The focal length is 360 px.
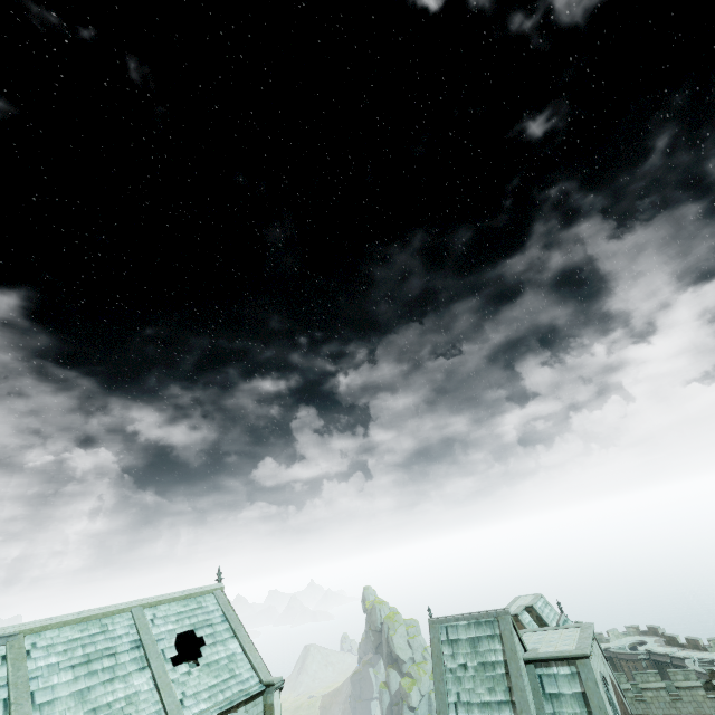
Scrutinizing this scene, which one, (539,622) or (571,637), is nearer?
(571,637)

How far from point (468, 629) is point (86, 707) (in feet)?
68.0

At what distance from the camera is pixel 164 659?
20.4m

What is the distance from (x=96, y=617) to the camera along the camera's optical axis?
20469 millimetres

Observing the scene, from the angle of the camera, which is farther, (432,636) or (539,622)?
(539,622)

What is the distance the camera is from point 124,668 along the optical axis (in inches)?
745

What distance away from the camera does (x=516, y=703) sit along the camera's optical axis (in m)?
19.3

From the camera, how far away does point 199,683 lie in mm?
20188

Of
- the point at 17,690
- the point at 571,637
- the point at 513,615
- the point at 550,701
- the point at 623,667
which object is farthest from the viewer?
the point at 623,667

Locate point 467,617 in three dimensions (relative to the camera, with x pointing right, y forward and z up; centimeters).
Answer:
(716, 2325, -1689)

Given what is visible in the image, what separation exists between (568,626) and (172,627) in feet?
87.2

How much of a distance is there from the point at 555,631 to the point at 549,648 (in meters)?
3.70

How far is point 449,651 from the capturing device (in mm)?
22750

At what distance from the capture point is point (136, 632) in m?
20.9

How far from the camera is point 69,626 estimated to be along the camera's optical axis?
764 inches

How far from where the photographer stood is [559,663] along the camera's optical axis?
20.4 meters

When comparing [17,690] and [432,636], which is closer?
[17,690]

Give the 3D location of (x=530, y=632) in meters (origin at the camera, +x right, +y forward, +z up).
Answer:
(12.48, 25.84, -19.91)

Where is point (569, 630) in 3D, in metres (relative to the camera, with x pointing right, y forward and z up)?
(14.43, 24.36, -18.61)

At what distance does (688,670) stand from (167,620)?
4749 centimetres

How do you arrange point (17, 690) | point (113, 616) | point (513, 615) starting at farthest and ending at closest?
point (513, 615) → point (113, 616) → point (17, 690)

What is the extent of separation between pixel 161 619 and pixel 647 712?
4338 centimetres

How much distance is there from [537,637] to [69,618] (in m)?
29.0
